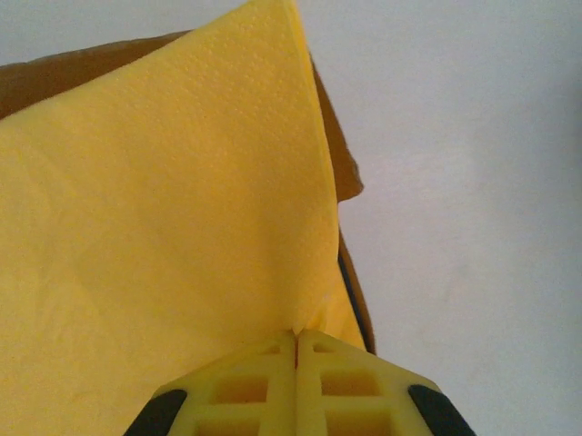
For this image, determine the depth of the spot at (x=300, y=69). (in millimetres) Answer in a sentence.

Relative to the camera, the spot at (x=300, y=69) sits at a depth of 116 millimetres.

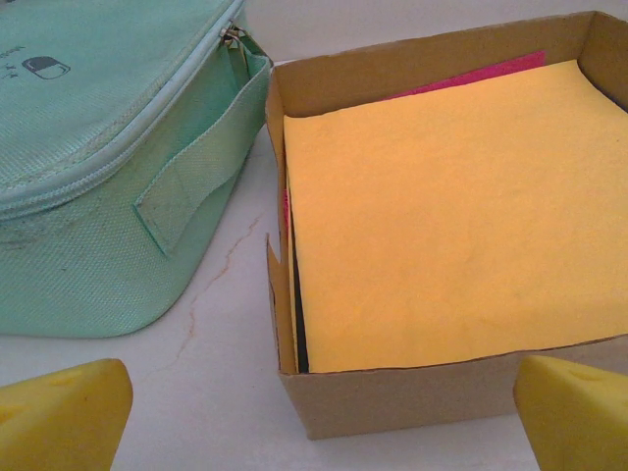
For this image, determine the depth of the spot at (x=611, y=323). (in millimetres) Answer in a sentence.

Relative to the camera, the spot at (x=611, y=323) sits at a depth of 141 millimetres.

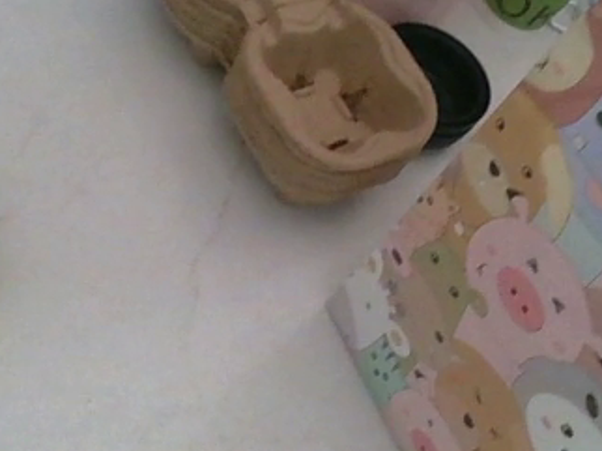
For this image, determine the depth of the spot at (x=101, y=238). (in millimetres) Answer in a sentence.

Relative to the camera, the spot at (x=101, y=238) sits at a depth of 404 millimetres.

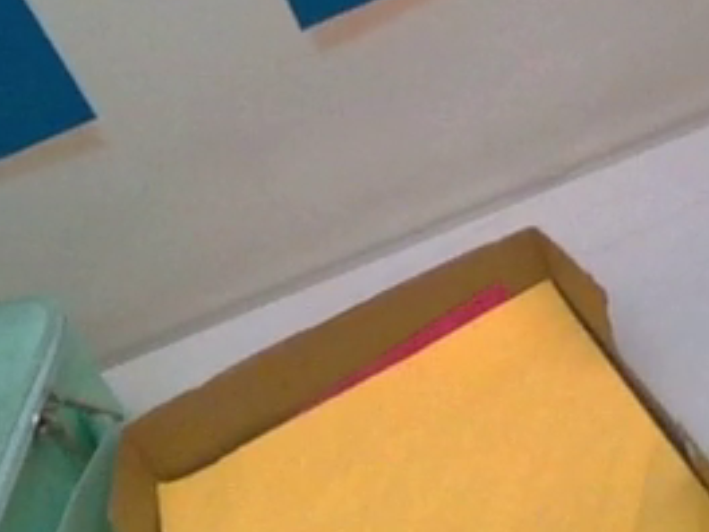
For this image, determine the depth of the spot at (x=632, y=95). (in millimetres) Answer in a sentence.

Relative to the camera, the spot at (x=632, y=95) sits at a depth of 613 millimetres.

